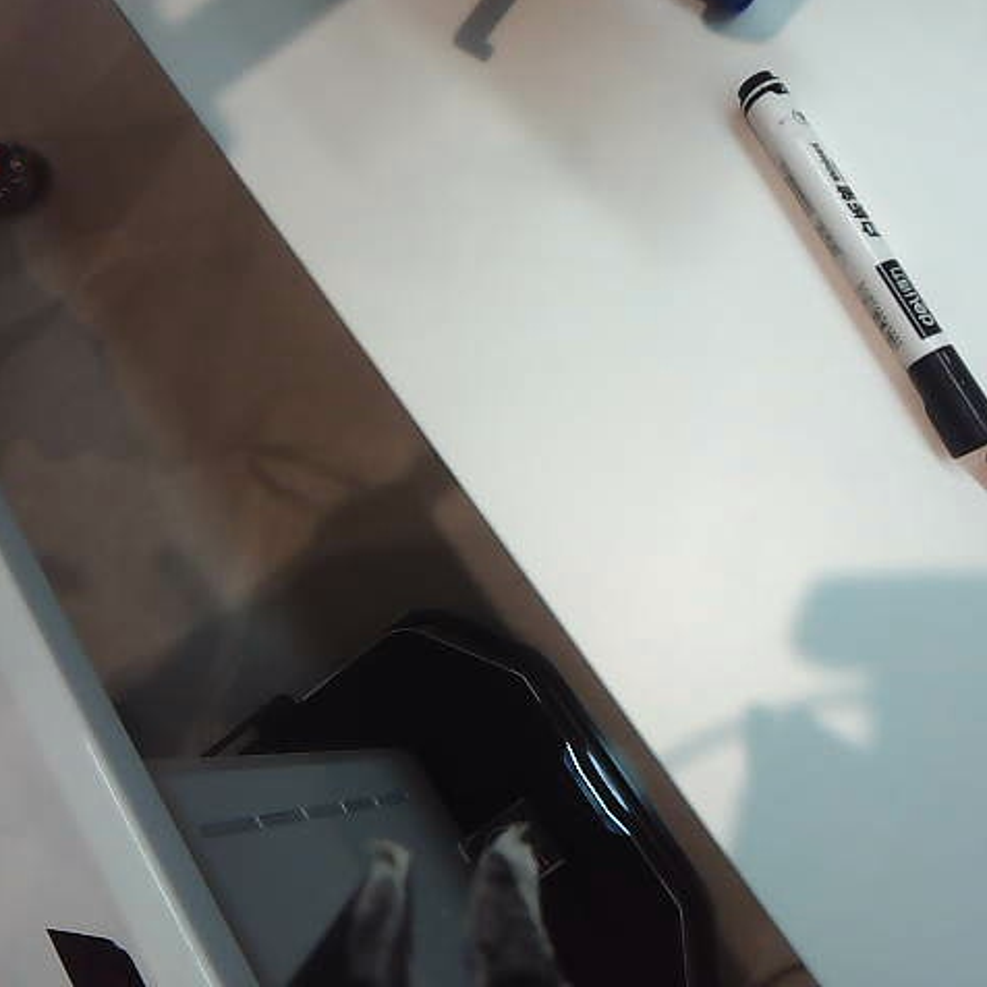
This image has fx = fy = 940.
Input: Identify whether the marker at x=965, y=417 is left or right of the gripper in the image. Tell me briefly.
Output: Easy: right.
Input: What's the camera's distance to the marker at x=965, y=417? Tell me briefly.
Output: Around 285 mm.
